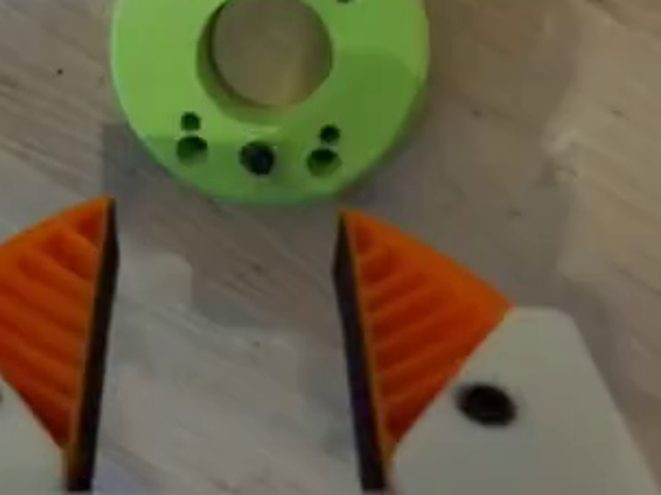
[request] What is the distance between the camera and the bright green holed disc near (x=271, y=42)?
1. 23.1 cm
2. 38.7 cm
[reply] 1
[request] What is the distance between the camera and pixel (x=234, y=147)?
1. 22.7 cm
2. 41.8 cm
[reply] 1
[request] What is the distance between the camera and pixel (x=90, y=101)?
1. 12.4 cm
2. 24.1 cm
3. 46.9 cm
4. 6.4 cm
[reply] 2
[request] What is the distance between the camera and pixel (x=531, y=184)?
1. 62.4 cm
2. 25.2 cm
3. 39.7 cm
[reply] 2
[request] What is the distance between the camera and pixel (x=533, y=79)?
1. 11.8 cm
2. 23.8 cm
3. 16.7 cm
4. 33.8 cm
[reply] 2
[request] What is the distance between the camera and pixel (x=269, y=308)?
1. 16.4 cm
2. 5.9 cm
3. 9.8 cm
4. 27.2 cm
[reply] 4
